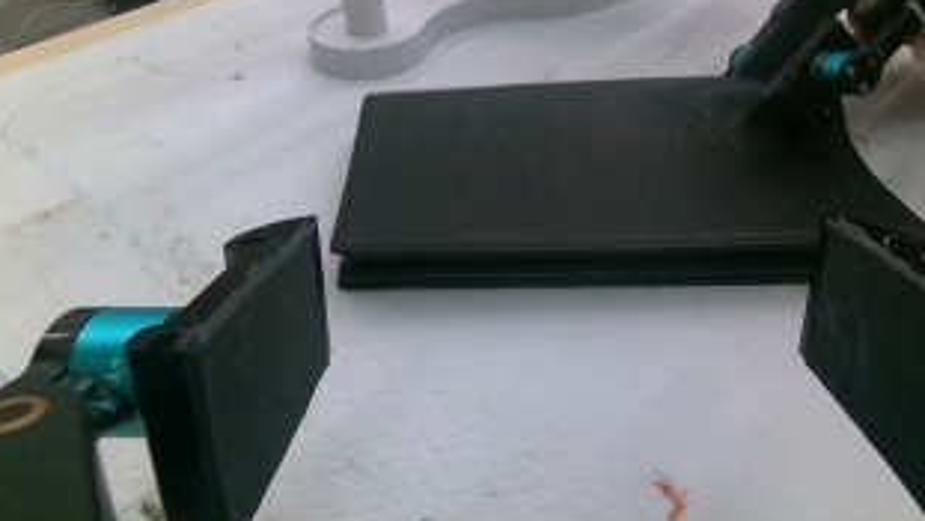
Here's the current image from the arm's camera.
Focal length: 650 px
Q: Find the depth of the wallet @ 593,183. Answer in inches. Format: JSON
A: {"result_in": 8.7}
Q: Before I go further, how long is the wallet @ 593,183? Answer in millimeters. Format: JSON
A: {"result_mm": 184}
